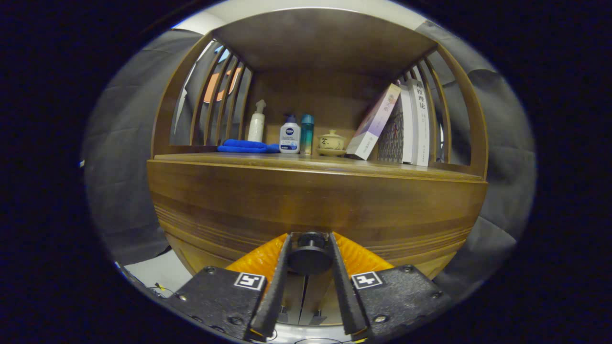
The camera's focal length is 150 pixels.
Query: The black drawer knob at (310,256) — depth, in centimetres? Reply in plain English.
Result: Maybe 10.2 centimetres.
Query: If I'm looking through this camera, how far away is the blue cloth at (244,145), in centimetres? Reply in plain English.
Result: Somewhere near 34.3 centimetres.
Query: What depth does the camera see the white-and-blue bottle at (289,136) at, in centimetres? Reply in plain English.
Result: Its depth is about 43.0 centimetres.
